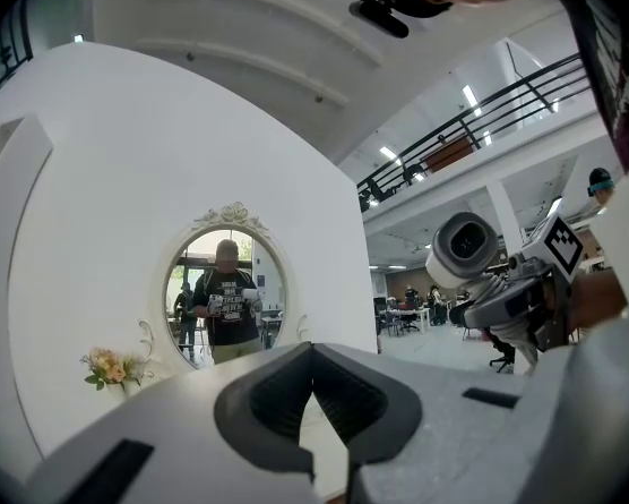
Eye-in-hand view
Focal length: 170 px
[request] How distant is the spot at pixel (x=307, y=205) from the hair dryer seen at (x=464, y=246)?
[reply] 77.3 centimetres
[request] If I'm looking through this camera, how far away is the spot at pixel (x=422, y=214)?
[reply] 273.3 centimetres
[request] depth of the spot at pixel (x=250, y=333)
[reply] 58.4 centimetres
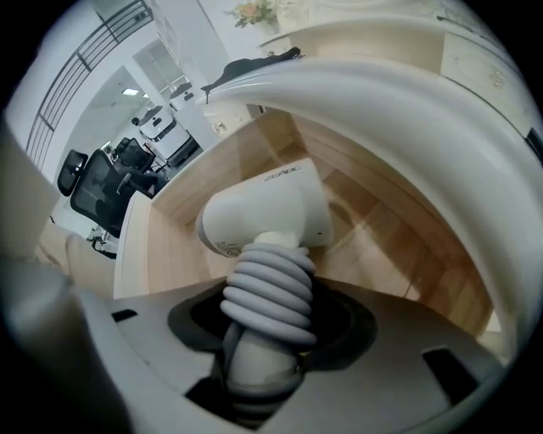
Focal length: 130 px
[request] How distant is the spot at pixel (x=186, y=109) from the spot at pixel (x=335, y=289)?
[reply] 129.5 centimetres
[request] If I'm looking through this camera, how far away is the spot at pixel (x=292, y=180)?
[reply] 7.9 centimetres
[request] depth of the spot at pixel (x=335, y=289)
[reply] 6.7 centimetres
